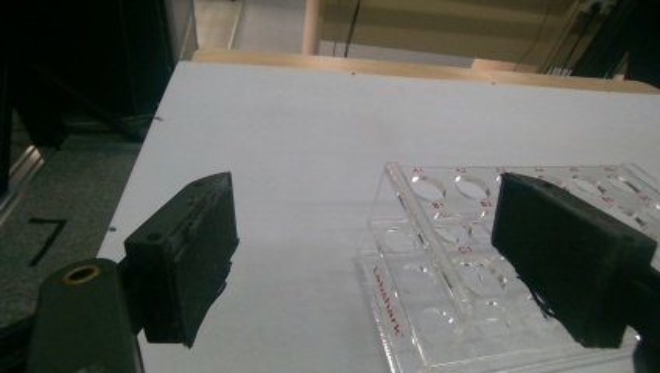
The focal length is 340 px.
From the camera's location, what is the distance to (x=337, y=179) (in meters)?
0.260

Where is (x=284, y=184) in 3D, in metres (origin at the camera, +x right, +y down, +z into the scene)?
(-0.033, -0.002, 0.247)

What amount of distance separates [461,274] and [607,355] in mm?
133

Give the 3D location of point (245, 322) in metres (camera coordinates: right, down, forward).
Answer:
(-0.042, 0.067, 0.167)

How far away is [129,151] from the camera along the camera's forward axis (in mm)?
1308

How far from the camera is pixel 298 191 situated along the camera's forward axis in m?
0.243

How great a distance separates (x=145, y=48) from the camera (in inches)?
49.71

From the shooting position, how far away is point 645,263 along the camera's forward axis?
2.60 inches

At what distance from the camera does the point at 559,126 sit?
0.389 metres

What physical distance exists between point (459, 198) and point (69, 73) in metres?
1.549

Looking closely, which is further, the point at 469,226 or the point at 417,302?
the point at 417,302

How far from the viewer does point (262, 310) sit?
17.3 cm

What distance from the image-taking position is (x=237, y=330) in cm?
16.3

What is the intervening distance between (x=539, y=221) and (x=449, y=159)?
0.225 m

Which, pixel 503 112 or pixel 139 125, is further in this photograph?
pixel 139 125

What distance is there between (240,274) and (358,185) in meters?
0.112

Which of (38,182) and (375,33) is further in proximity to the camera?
(375,33)
